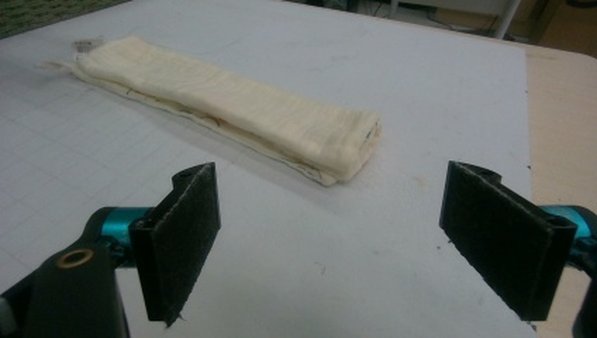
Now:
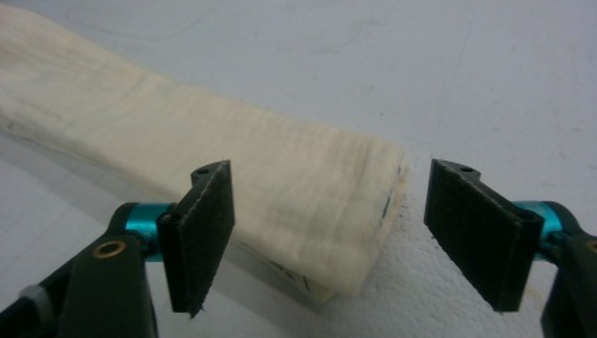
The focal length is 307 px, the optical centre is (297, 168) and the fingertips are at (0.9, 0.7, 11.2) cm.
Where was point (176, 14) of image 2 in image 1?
[213, 42]
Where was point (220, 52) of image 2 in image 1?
[245, 65]
